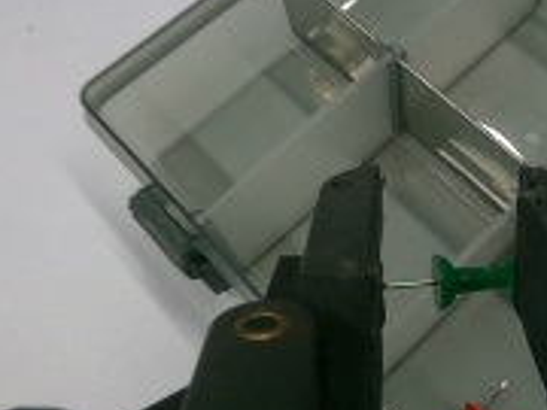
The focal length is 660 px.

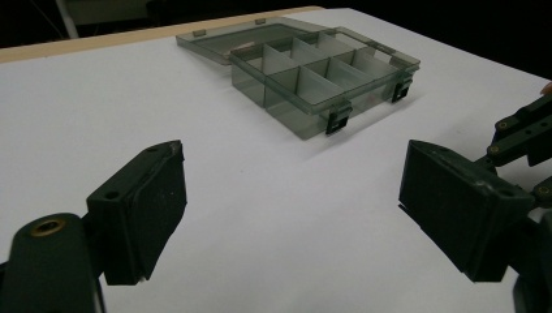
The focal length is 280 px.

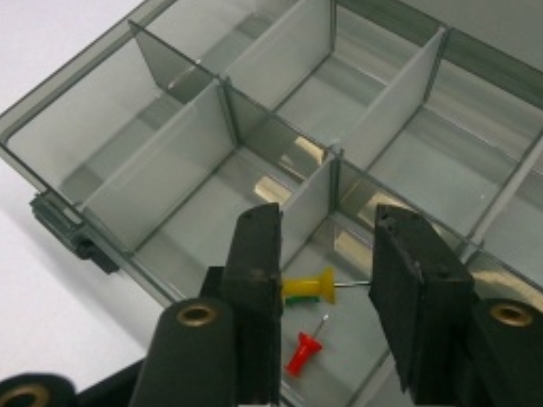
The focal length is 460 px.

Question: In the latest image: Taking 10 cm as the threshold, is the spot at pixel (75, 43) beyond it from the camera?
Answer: yes

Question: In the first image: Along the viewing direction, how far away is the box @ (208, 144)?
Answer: ~20.9 cm

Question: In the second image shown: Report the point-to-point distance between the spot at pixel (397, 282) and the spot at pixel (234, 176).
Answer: ~13.8 cm

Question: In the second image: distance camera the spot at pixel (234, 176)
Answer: ~23.0 cm

